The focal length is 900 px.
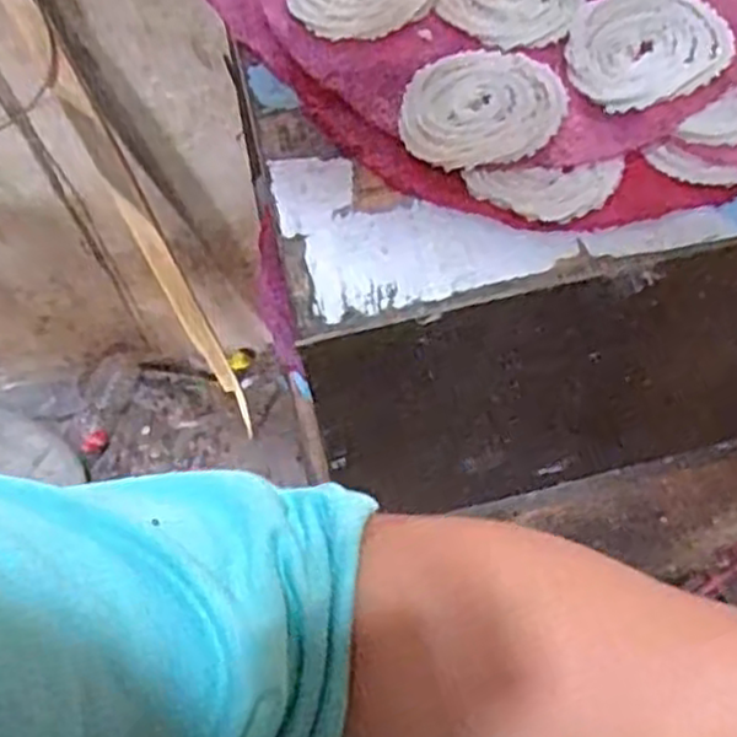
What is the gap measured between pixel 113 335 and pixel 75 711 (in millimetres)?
1348

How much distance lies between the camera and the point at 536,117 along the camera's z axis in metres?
0.453

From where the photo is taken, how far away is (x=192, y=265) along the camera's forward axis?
4.525 ft

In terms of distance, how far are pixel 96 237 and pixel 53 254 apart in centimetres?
7.3

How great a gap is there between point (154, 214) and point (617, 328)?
949mm

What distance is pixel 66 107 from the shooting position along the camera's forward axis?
3.673 feet

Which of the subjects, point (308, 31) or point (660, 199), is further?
point (308, 31)

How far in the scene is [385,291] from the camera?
0.426m

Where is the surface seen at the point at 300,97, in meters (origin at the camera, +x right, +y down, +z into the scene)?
(-0.036, -0.147, 0.490)

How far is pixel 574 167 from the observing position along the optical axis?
44.5 cm

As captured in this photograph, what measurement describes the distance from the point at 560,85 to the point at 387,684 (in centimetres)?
32.7

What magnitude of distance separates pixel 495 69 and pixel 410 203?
0.090 meters

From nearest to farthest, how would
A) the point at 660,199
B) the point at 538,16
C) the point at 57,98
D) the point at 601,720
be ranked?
the point at 601,720 → the point at 660,199 → the point at 538,16 → the point at 57,98

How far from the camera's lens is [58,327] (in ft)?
4.811

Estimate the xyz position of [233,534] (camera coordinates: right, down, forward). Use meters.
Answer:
(-0.037, 0.047, 0.262)

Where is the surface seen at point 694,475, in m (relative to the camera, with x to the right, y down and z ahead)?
(0.233, 0.076, 0.623)

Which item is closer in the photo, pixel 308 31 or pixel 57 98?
pixel 308 31

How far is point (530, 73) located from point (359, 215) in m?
0.120

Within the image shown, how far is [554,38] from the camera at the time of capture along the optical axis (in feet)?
1.590

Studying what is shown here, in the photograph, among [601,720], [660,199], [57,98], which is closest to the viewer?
[601,720]

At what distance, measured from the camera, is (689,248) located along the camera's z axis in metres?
0.423

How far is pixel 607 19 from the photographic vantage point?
1.580 ft
